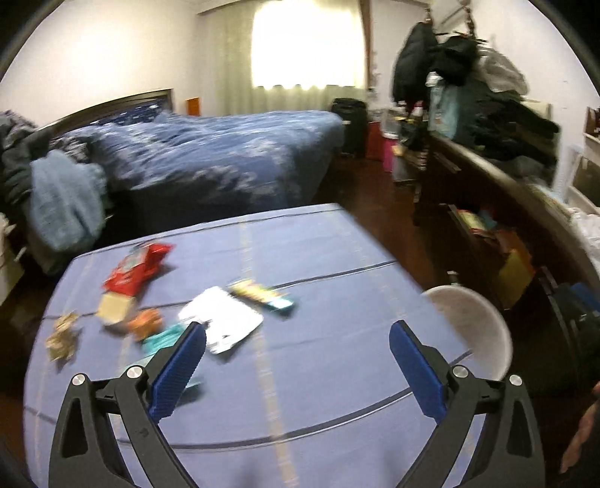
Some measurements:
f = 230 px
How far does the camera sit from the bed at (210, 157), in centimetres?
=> 54.9
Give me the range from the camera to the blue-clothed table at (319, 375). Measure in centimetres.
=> 18.6
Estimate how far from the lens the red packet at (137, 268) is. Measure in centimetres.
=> 25.6
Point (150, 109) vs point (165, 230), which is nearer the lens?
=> point (165, 230)
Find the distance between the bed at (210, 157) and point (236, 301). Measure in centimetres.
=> 46.6
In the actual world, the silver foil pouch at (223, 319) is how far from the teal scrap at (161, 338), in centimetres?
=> 7.2
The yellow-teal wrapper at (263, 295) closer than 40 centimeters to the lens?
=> Yes.
